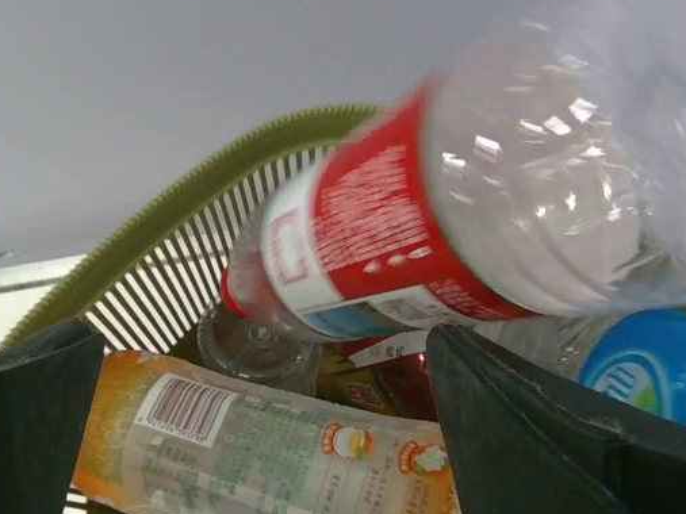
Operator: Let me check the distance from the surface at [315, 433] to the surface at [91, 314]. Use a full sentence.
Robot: Measured point to point, the surface at [315, 433] and the surface at [91, 314] are 9.7 cm apart.
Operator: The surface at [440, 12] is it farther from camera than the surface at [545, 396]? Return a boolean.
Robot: True
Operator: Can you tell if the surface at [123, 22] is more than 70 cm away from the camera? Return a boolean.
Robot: False
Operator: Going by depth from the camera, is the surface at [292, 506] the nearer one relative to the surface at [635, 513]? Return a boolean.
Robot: False
